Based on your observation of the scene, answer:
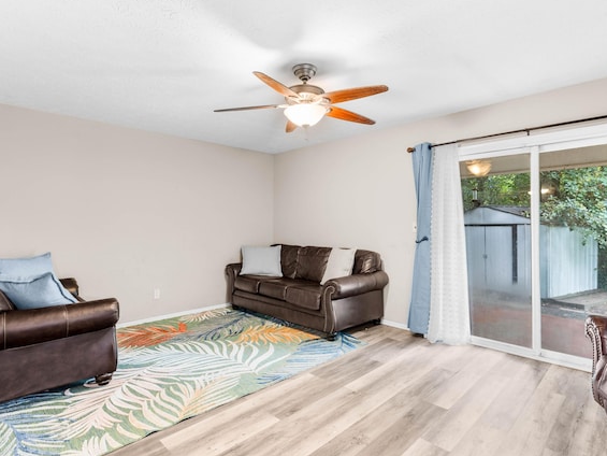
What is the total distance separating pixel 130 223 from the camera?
440 centimetres

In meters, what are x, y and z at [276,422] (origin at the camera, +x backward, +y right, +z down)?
(-2.20, -0.17, 1.22)

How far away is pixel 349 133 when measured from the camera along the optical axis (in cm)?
454

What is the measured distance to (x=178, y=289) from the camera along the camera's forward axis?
4.81m

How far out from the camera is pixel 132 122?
4.11 metres

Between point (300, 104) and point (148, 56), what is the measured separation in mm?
1099

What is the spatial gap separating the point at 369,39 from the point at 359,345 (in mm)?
2755

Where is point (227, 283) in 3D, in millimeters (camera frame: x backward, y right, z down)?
(-5306, -1138, 832)

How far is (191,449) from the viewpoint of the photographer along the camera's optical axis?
76.8 inches

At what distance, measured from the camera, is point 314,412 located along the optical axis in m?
2.31

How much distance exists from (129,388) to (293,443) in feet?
4.76

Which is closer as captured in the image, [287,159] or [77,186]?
[77,186]

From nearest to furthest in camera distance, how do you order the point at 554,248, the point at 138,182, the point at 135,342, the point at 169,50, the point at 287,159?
the point at 169,50 → the point at 554,248 → the point at 135,342 → the point at 138,182 → the point at 287,159

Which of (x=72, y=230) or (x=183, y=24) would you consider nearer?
(x=183, y=24)

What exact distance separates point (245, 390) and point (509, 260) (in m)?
2.77

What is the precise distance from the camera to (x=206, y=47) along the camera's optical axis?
2.38 metres

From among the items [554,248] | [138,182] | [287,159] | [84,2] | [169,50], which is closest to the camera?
[84,2]

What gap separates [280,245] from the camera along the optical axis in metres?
5.37

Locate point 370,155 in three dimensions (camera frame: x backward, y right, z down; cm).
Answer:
(-448, 86, -93)

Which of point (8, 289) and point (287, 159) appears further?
point (287, 159)

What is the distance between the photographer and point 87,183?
13.4 feet

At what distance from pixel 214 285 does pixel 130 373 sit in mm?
2246

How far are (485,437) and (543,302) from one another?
177 centimetres
